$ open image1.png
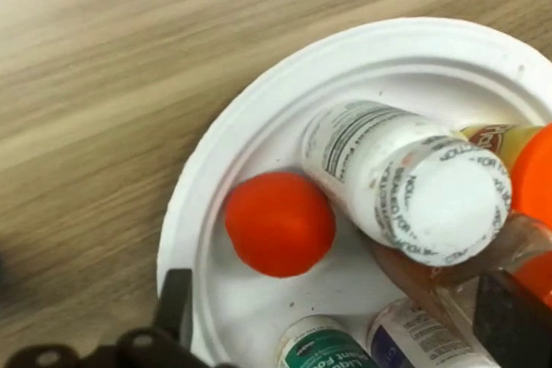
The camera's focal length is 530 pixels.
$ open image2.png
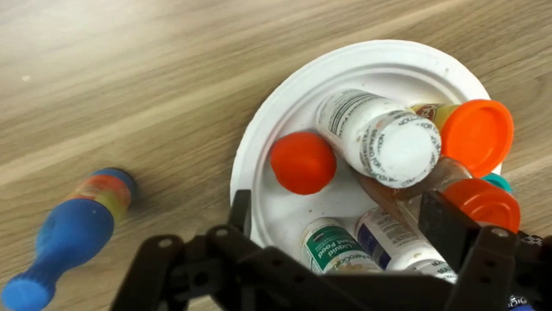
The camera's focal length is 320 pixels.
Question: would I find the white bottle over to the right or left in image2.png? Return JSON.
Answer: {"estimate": "right"}

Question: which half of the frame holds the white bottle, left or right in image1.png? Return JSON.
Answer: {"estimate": "right"}

